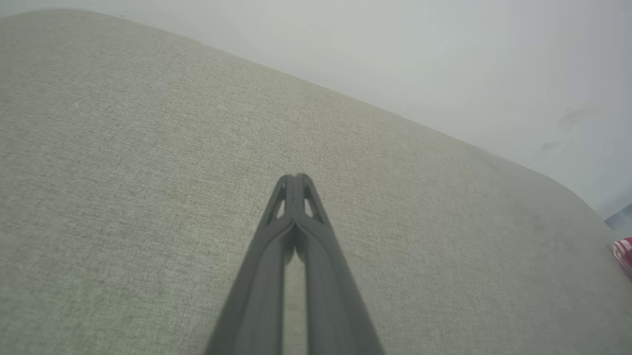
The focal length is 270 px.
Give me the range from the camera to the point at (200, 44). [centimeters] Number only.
40.0

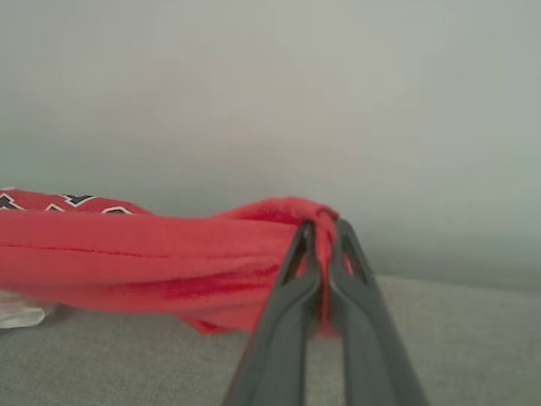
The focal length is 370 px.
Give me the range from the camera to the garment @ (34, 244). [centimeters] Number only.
16.6

